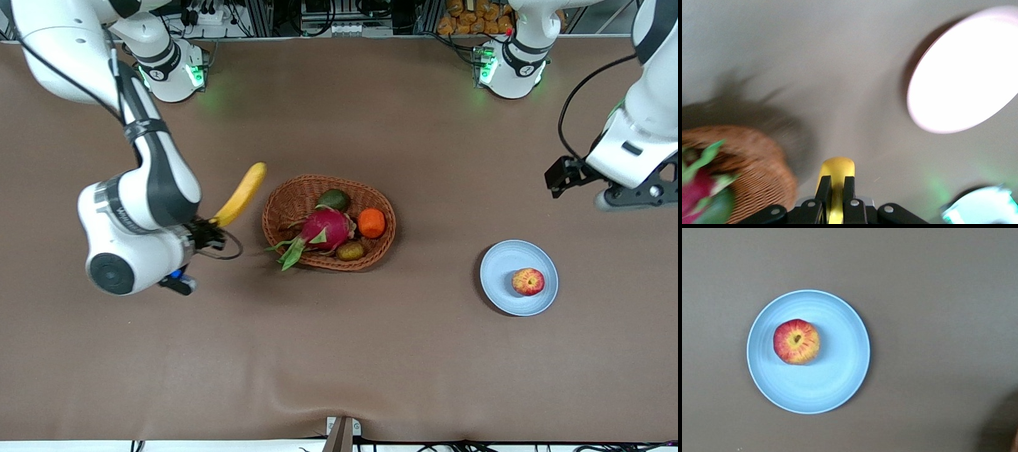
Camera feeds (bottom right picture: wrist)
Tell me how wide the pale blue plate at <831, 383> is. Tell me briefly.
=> 20.0 centimetres wide.
